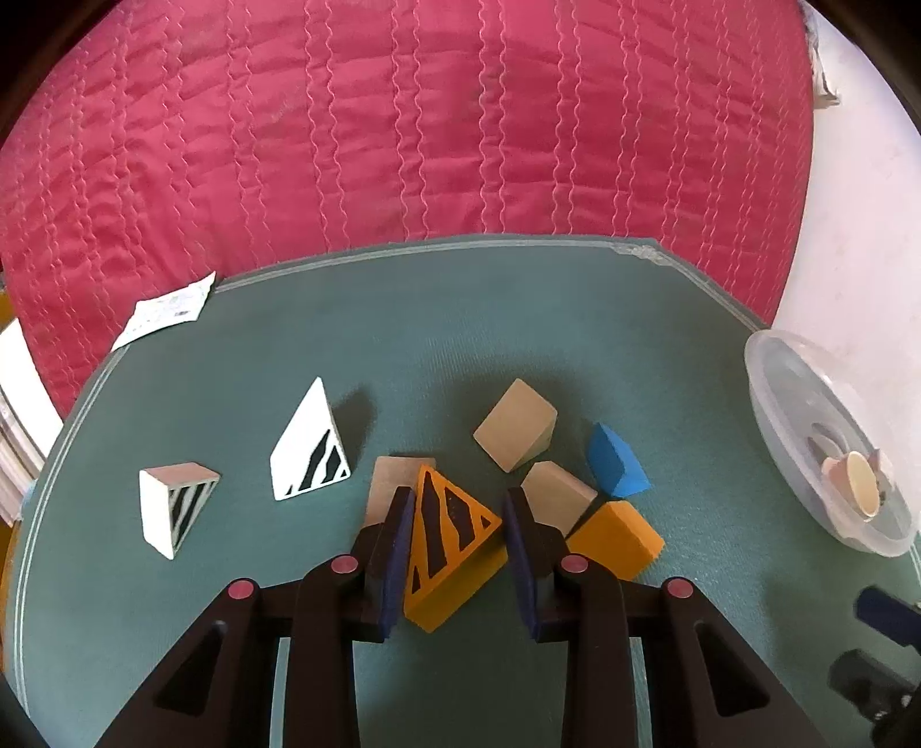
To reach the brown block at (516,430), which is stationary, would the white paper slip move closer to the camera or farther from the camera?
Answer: closer
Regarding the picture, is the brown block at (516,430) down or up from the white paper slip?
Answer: down
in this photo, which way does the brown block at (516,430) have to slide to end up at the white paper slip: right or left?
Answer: left
